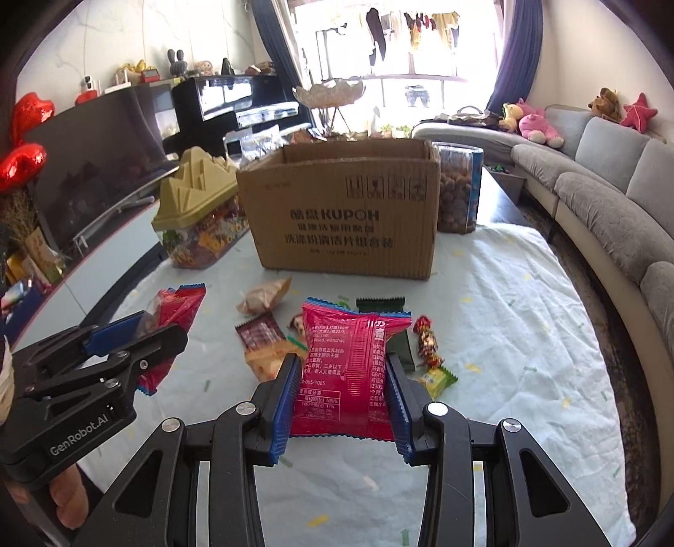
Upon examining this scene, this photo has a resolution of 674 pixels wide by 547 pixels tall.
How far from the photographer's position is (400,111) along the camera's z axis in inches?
130.01

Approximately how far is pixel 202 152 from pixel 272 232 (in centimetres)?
23.8

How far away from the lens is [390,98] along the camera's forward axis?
3208 millimetres

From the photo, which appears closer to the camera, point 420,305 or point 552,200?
point 420,305

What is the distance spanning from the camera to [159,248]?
3.751 ft

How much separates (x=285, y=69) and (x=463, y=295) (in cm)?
287.0

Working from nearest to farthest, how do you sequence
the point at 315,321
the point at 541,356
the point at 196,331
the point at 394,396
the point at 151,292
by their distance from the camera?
the point at 394,396, the point at 315,321, the point at 541,356, the point at 196,331, the point at 151,292

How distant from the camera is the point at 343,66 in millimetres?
2936

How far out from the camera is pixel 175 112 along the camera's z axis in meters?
1.269

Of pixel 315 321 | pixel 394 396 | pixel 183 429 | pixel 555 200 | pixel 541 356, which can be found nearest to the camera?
pixel 183 429

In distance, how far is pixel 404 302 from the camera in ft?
0.912

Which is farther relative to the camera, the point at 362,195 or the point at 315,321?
the point at 362,195

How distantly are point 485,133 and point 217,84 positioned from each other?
200.4 centimetres

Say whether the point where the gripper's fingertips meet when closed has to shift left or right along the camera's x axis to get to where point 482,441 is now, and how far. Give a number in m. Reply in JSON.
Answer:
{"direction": "right", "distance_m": 0.041}

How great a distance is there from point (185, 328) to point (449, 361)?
0.217m

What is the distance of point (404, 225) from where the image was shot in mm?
263

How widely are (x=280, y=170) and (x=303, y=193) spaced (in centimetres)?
3.6

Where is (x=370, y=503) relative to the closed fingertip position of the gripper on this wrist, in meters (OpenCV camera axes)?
(0.020, 0.113, 0.006)

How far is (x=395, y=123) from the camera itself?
3406 mm

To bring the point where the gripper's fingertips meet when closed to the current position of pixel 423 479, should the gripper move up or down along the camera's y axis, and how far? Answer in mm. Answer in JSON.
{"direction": "down", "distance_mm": 100}

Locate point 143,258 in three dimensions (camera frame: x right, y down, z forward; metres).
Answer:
(-1.009, -0.159, 1.041)

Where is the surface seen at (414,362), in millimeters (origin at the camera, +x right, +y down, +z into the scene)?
(67, 66, 222)

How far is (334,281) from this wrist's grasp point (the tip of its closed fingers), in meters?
0.203

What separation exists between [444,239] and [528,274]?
0.466ft

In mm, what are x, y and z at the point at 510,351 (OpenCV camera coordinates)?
(169, 61, 214)

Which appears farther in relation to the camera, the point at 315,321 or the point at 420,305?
the point at 420,305

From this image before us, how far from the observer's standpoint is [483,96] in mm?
2593
